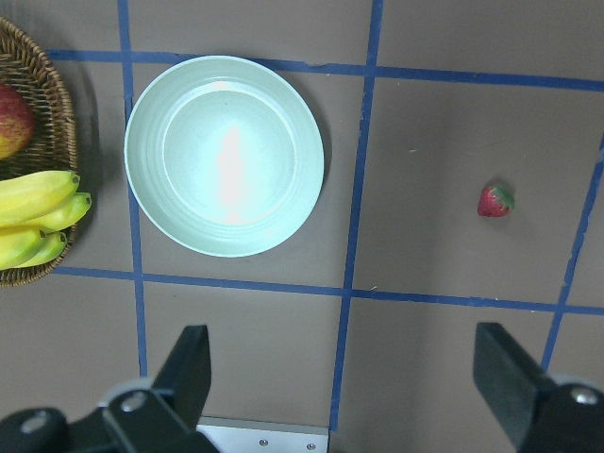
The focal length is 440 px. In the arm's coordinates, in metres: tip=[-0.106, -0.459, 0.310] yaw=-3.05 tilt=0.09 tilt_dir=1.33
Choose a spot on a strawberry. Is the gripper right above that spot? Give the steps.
Strawberry: pixel (495, 203)
Going straight down, the gripper lands at: (336, 176)
Gap right in the image ≈ 0.154 m
Gap up in the image ≈ -0.022 m
Image right, in the arm's axes = (cos(yaw), sin(yaw)) = (cos(-3.05), sin(-3.05)) = (-0.996, -0.091)
Image up, in the arm's axes = (-sin(yaw), cos(yaw)) = (0.091, -0.996)
Move = gap right × image right + gap up × image up = 0.154 × (-0.996, -0.091) + (-0.022) × (0.091, -0.996) = (-0.155, 0.008) m
Goal = tip + move = (-0.106, -0.459) + (-0.155, 0.008) = (-0.261, -0.451) m
Length of the move = √((-0.155)² + 0.008²) = 0.155 m
Lined up (within 0.02 m)? 0.155 ≥ 0.02, so no
